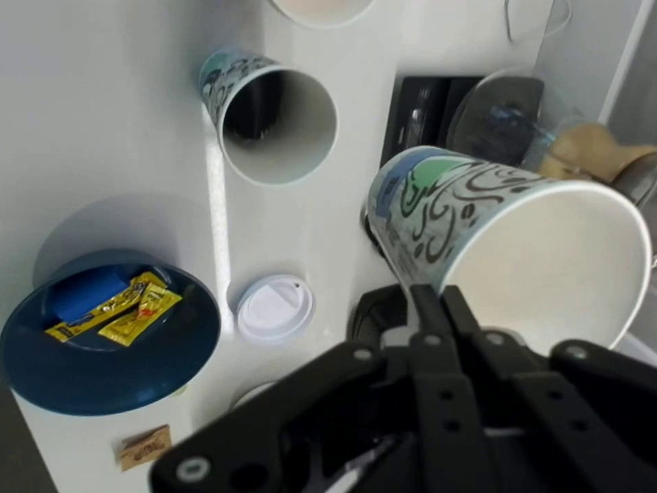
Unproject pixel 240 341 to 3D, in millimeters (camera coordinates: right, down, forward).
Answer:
(-105, 114, 607)

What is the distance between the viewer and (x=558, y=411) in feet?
0.294

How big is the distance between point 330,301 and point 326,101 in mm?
334

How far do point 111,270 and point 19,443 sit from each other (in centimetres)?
156.2

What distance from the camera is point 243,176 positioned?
1.129ft

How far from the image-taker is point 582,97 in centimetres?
53.4

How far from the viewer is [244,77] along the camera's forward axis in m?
0.316

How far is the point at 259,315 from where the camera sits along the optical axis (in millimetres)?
589

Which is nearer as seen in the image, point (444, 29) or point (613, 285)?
point (613, 285)

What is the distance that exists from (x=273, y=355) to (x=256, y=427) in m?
0.567

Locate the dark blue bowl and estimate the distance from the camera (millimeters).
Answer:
(105, 384), 485 millimeters

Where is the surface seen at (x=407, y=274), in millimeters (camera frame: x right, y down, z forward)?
(29, 10, 183)

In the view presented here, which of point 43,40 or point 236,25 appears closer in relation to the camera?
point 43,40

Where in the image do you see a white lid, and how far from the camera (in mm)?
(275, 307), 595 mm

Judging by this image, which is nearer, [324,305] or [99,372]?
[99,372]

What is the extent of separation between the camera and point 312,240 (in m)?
0.573

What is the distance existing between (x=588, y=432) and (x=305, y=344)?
594 millimetres

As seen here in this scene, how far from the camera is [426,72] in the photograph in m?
0.515

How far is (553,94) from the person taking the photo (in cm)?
56.7
